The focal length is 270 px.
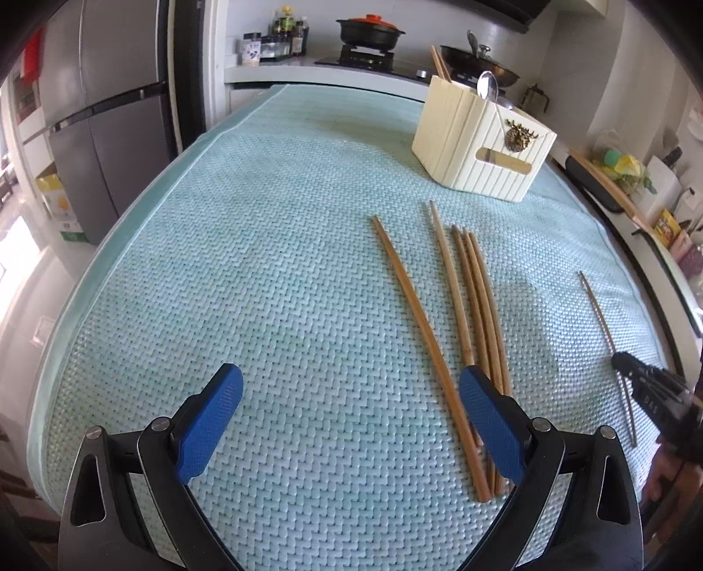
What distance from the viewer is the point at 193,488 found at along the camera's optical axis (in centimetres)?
9.3

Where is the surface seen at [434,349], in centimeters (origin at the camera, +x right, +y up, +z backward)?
(5.3, -3.7, -16.0)

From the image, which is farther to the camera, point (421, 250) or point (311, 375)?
point (421, 250)

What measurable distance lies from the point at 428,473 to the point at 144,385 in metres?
0.168

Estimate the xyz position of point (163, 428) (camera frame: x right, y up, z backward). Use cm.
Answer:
(-5.8, -4.3, -6.3)

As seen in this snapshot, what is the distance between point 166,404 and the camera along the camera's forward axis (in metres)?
0.117

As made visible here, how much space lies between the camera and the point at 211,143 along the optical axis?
29.9 centimetres

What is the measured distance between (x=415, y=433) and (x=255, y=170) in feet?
0.945

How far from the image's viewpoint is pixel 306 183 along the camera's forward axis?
0.853 ft

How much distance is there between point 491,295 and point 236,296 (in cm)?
19.3

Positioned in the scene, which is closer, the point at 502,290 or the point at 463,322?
the point at 463,322

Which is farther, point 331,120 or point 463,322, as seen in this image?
point 331,120

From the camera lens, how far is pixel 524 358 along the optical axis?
17.1 centimetres

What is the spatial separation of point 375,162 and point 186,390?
0.314 metres

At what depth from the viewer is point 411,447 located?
126mm

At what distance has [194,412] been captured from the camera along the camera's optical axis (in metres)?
0.074

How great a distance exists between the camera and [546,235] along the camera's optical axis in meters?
0.281
